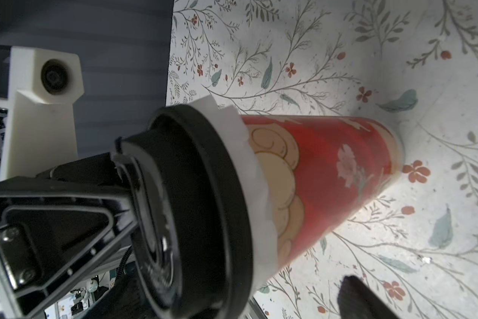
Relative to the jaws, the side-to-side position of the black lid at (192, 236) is 1.6 cm to the left.
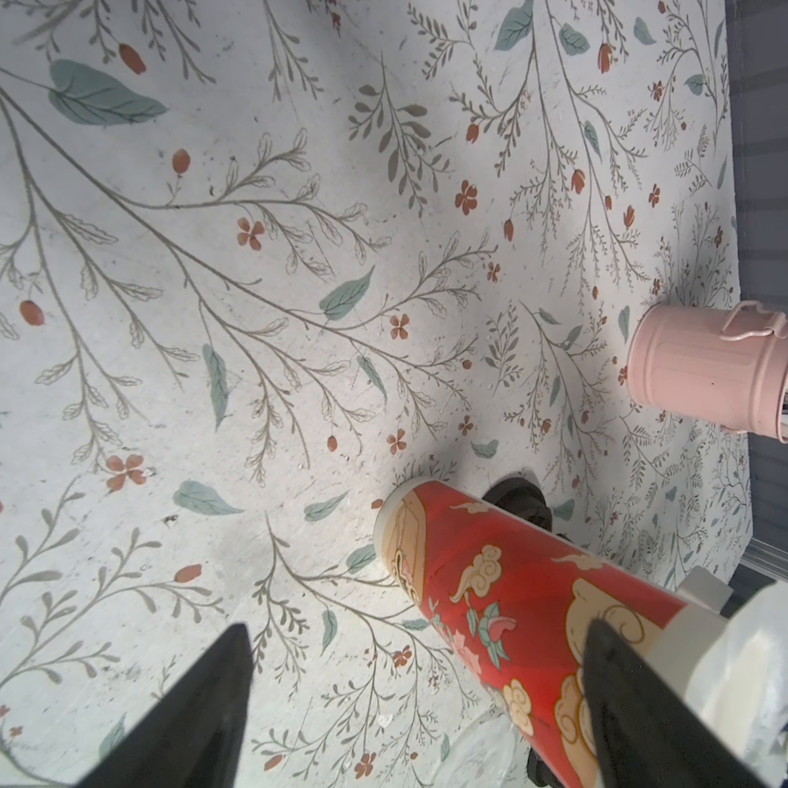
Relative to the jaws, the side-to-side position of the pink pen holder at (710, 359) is 23.3 cm to the right.
